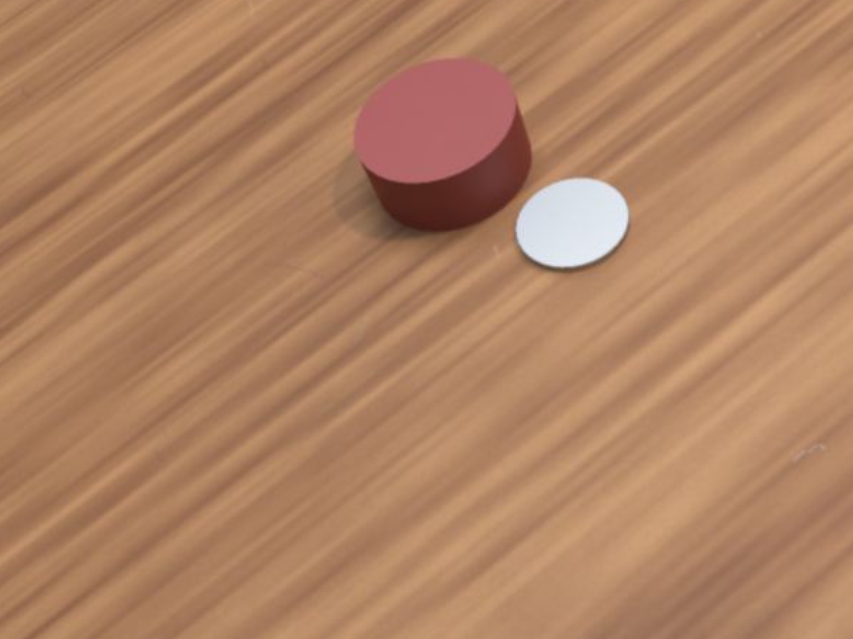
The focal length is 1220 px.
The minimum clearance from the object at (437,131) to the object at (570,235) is 0.4 cm.
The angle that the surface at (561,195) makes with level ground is 0 degrees.
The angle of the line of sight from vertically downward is 39 degrees.
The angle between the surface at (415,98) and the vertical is 90 degrees.
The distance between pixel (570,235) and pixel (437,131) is 3.6 cm.
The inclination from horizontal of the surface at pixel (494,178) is 90 degrees.
